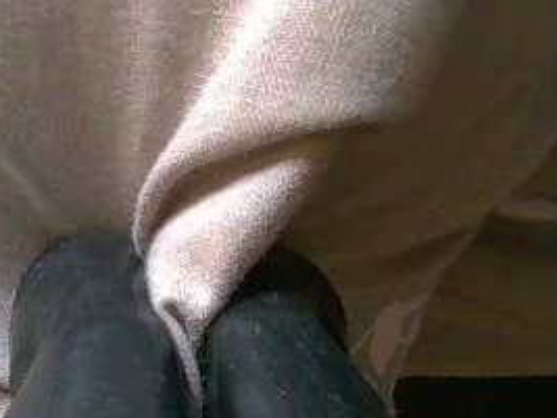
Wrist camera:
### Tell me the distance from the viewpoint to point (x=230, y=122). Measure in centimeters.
approx. 7.4cm

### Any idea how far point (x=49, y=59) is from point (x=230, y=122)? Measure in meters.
approx. 0.020m

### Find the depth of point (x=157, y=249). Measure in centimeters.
approx. 7.8cm

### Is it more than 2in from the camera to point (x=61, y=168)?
yes

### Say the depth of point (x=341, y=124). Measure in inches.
approx. 2.8in

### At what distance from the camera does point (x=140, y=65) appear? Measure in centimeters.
approx. 8.0cm

